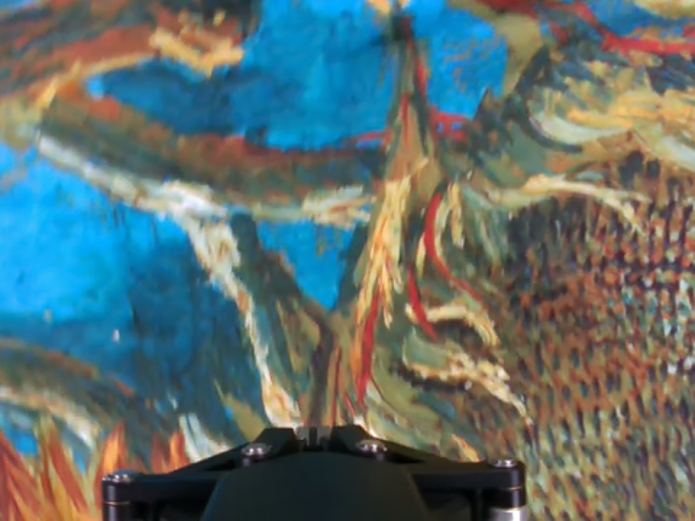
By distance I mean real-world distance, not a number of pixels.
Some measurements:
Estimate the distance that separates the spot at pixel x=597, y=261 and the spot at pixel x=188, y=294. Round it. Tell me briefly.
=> About 8 in apart.
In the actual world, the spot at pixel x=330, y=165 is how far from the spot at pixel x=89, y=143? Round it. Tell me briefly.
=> 5 in or so.
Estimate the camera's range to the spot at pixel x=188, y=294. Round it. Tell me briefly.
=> Roughly 12 in from the viewpoint.
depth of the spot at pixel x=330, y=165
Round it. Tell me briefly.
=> That's 12 in.
